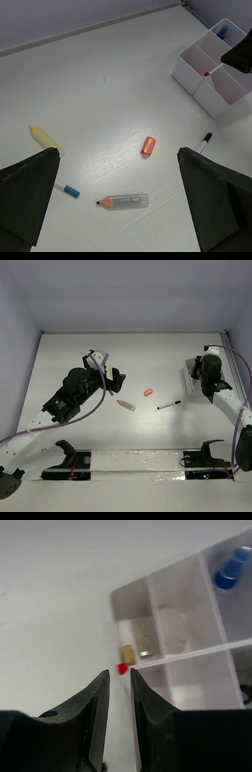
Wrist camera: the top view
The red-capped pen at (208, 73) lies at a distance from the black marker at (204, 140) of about 16.4 cm.
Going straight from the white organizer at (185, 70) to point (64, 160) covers 37.3 cm.
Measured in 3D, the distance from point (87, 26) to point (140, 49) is 19.4 cm.
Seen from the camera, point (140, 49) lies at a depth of 63.1 cm.
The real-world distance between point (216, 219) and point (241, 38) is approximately 56.9 cm.
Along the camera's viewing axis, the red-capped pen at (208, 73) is 49.5 cm out.
